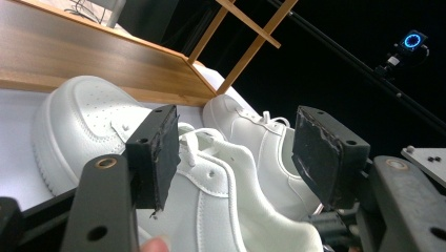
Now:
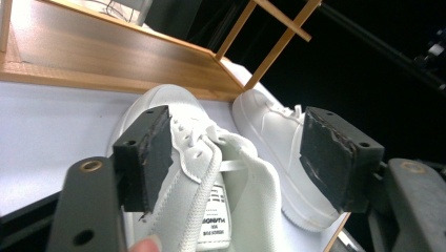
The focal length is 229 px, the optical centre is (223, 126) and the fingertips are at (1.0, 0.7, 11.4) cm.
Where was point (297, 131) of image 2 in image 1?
[264, 137]
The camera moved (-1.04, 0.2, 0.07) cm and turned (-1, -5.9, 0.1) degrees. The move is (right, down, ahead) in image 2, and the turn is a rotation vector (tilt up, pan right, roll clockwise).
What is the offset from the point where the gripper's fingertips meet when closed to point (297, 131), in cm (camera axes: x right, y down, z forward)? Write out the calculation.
In image 1: (264, 137)
Lens distortion: small
Without the rotation = (264, 137) rotated by (1, 5.9, -0.1) degrees = (289, 133)
Disparity in x = 289 - 297 = -8 px, too small to triangulate
Estimated depth ≈ 32.4 cm
Right of the camera = (x - centre x) * depth / focal length = (297 - 223) * 32.4 / 229 = 10.5 cm
Down from the camera = (y - centre y) * depth / focal length = (131 - 126) * 32.4 / 229 = 0.7 cm
From the fingertips = (right, down, depth) - fingertips = (10.5, 0.7, 32.4) - (1.0, 0.7, 11.4) = (9.5, 0.0, 21.0) cm
If I closed now, would that point be between the fingertips? no
